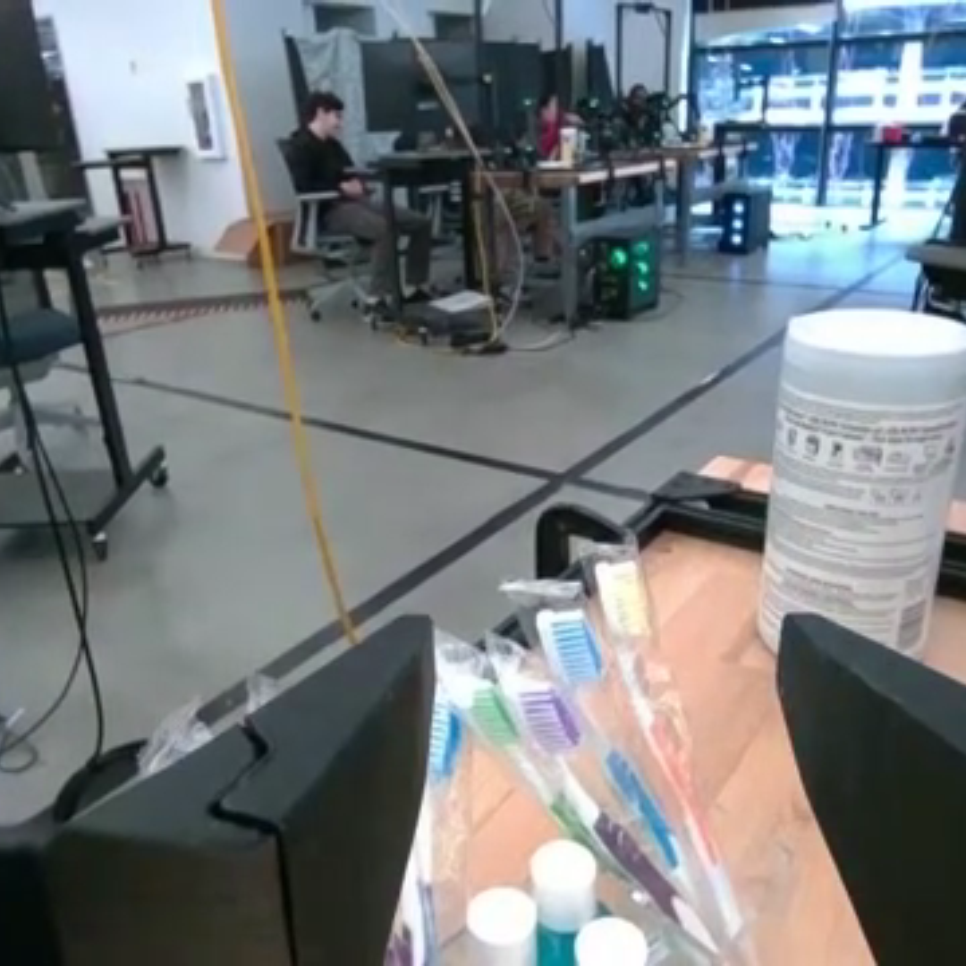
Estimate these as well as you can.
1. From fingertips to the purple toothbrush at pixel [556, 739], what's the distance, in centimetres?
The purple toothbrush at pixel [556, 739] lies roughly 18.2 centimeters from the fingertips.
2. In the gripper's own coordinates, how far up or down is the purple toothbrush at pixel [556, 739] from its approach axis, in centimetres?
In gripper coordinates, the vertical correction needed to align with the purple toothbrush at pixel [556, 739] is 11.6 centimeters down.
